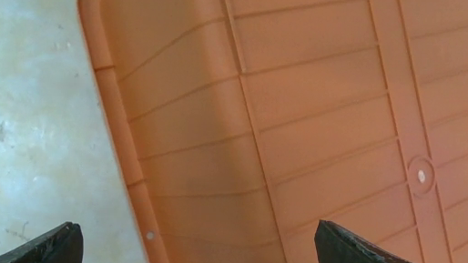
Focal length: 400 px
How far should I advance the hand so its fingertips are level with the orange bin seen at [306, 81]? Use mm. Reply in plain English. Around 80 millimetres to go.
Does the orange bin lie left or right of the jaws? Reply in plain English. Confirmed: right.
